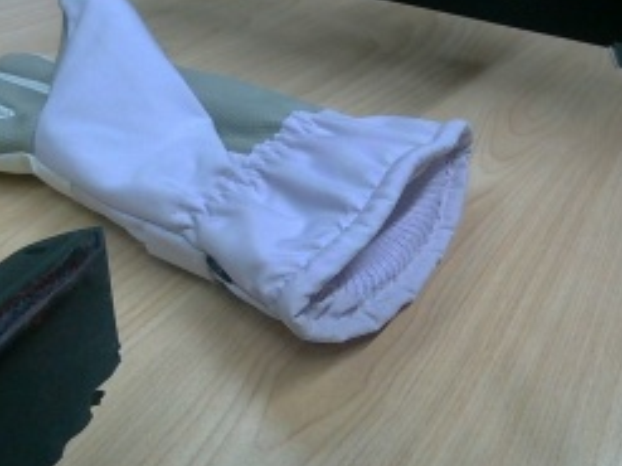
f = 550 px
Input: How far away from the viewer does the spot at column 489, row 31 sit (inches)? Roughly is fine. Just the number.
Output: 15
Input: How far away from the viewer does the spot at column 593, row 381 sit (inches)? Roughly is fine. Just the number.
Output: 6
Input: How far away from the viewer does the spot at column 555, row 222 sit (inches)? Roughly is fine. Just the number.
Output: 8
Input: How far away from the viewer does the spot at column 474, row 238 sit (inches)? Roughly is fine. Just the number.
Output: 8
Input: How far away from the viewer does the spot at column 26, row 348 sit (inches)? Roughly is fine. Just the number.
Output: 3
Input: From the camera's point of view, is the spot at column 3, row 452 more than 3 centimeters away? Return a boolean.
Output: true
